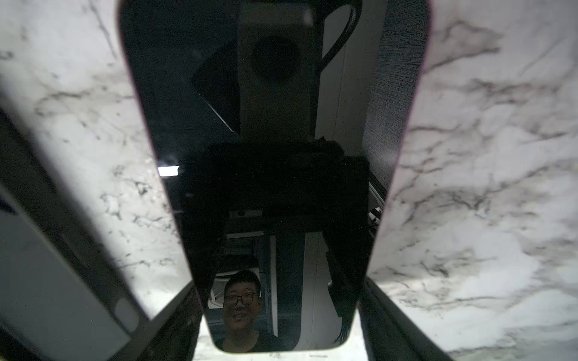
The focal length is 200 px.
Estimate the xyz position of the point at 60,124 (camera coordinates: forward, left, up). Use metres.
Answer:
(0.061, 0.067, 0.014)

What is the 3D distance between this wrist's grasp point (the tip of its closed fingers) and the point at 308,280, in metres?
0.02

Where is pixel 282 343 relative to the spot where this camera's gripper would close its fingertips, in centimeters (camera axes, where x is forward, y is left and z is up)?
(1.1, -0.2, -3.2)

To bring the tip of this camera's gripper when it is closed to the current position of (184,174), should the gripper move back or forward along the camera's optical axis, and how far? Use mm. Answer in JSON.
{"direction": "back", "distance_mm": 29}

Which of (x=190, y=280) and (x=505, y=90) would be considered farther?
(x=190, y=280)

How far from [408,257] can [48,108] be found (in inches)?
5.54

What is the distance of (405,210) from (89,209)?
12.1 centimetres

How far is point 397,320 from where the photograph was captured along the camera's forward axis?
2.59 inches

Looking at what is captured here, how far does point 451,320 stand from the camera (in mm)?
114

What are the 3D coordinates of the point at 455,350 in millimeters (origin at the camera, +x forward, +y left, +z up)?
(129, -112, -106)

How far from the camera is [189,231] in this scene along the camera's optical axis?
0.07m

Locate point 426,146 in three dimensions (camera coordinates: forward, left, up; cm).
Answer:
(6.9, -5.0, 0.9)

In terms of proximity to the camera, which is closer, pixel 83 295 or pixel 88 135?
pixel 88 135

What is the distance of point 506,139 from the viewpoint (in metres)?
0.07

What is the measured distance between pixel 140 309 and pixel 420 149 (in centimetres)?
14.1

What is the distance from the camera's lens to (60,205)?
7.3 cm

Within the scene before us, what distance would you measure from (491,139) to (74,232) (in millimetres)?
155

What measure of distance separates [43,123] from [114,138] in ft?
0.07

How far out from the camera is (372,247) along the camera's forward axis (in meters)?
0.09

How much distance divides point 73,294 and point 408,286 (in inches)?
6.16

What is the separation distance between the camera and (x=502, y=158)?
0.07 meters

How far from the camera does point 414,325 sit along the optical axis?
0.211ft

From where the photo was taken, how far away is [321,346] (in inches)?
4.25

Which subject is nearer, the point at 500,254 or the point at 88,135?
the point at 88,135

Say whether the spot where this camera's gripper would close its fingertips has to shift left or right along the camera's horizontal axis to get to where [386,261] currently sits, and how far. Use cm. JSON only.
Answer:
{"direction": "right", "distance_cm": 4.9}
